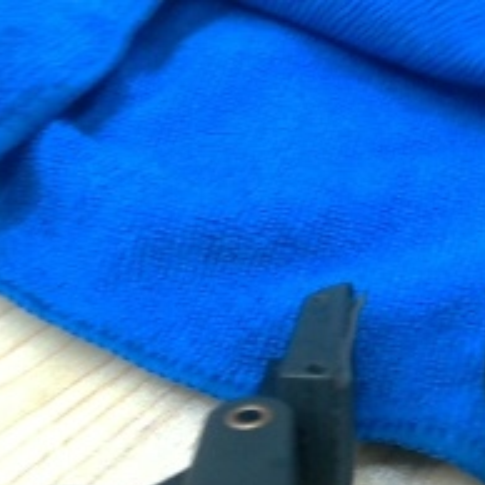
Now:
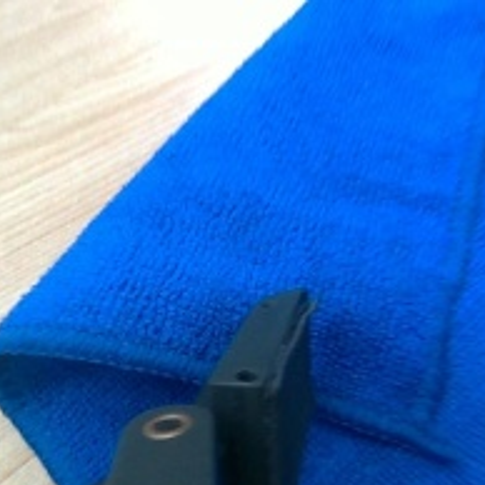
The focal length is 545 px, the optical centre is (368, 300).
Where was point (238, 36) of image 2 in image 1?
out of view
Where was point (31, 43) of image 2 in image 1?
out of view
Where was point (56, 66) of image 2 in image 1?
out of view
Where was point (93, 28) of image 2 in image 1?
out of view
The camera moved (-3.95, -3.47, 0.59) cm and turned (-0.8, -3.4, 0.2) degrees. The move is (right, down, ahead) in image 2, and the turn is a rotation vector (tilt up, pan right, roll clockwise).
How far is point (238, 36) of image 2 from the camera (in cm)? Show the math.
Match in image 1: out of view, so can't triangulate
Estimated depth ≈ 18.9 cm
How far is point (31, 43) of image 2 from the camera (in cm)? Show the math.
Match in image 1: out of view, so can't triangulate
Estimated depth ≈ 19.3 cm
